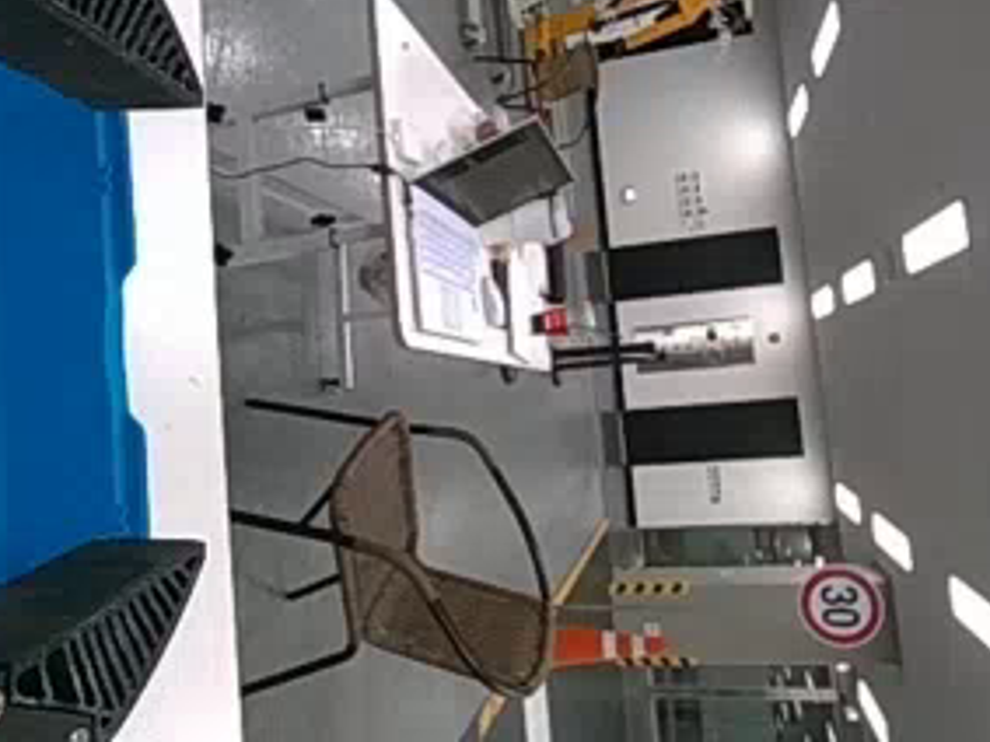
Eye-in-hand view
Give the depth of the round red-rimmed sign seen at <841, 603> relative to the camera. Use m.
4.381 m

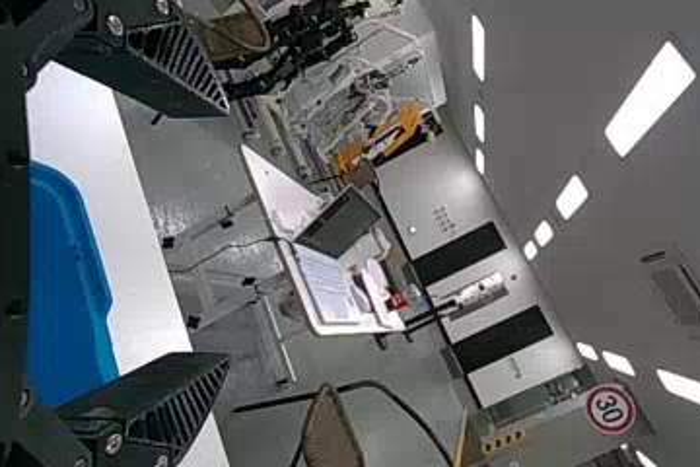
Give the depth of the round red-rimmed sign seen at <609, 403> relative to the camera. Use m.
4.183 m

